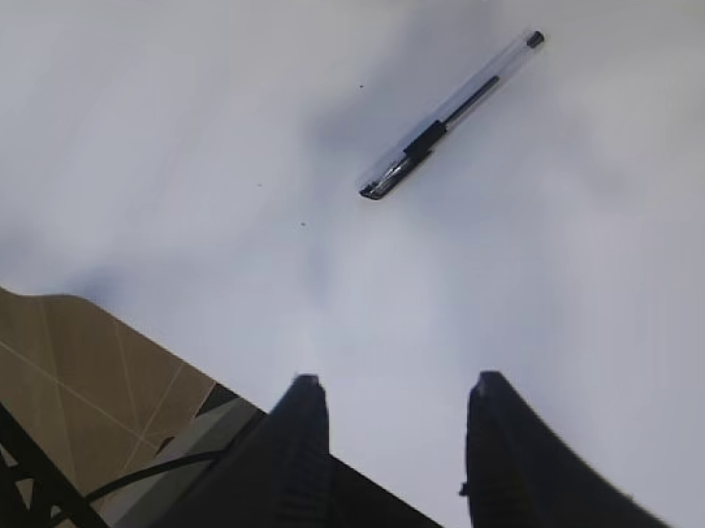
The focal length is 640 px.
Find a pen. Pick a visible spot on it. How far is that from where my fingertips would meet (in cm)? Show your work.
Where the fingertips would meet: pixel (392, 393), depth ≈ 12.1 cm
Pen: pixel (476, 91), depth ≈ 40.9 cm
Ahead = object depth - fingertip depth = 40.9 - 12.1 = 28.8 cm
Right of the fingertips ≈ 5.1 cm
Down from the fingertips ≈ -13.3 cm
Straight-line distance = √(ahead² + right² + down²) = √(28.8² + 5.1² + (-13.3)²) = 32.1 cm
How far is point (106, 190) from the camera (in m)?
0.447
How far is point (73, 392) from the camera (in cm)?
122.0
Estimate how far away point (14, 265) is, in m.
0.452
